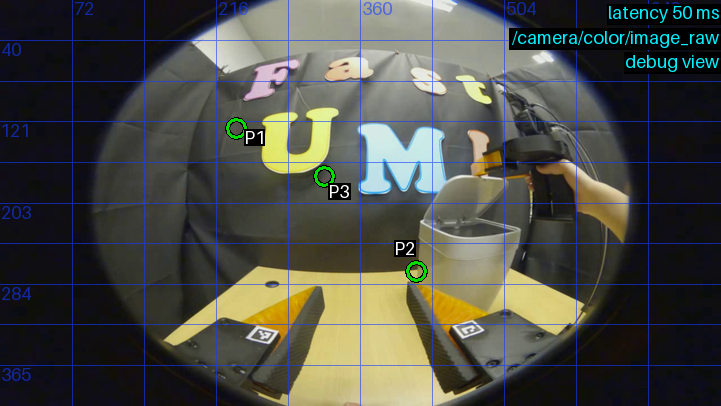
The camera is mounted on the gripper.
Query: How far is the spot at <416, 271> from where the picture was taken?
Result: 28.3 inches
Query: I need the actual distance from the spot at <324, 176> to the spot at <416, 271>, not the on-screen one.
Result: 23.8 inches
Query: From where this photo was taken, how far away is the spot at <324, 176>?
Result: 27.2 inches
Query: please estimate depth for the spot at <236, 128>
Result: 24.6 inches
